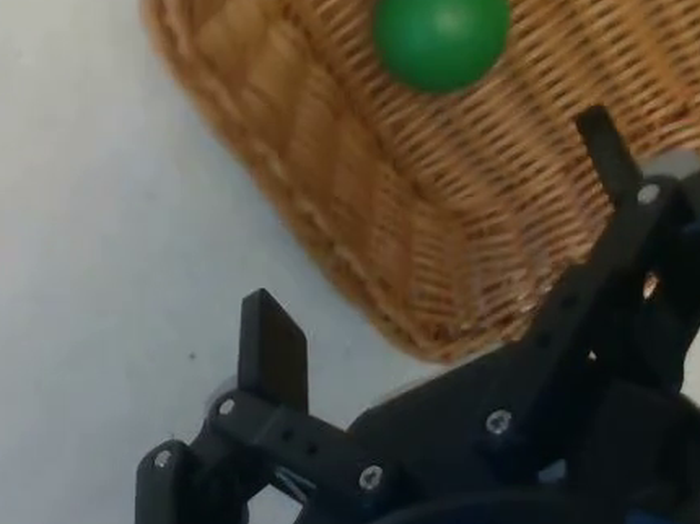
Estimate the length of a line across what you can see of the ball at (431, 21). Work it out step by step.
Actual size ≈ 4.5 cm
Opposite edges: (373, 21), (510, 21)
Size in the image = 510 - 373 = 137 px
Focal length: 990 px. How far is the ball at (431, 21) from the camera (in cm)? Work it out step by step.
Depth = focal length × actual size / size in the image = 990 × 4.5 / 137 = 32.5 cm
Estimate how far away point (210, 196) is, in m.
0.395
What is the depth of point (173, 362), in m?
0.448
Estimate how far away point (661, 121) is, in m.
0.359
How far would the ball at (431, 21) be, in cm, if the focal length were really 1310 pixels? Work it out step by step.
Depth = focal length × actual size / size in the image = 1310 × 4.5 / 137 = 43.0 cm
